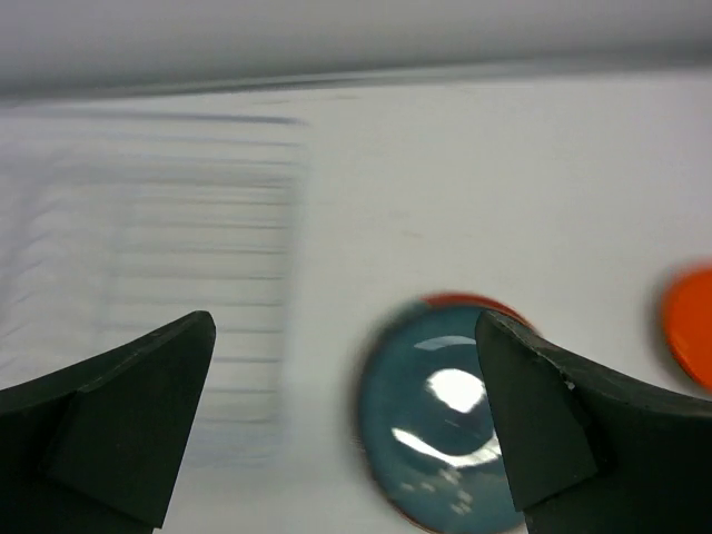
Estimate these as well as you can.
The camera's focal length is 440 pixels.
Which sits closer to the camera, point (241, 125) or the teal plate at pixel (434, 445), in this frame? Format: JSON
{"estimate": "teal plate at pixel (434, 445)"}

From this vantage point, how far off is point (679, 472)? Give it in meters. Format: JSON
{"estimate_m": 0.057}

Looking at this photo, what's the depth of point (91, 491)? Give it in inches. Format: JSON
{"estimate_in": 3.3}

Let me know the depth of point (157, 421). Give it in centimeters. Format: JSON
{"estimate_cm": 10.9}

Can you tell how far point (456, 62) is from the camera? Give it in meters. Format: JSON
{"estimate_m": 0.576}

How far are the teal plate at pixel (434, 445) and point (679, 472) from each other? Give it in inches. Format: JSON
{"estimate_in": 15.3}

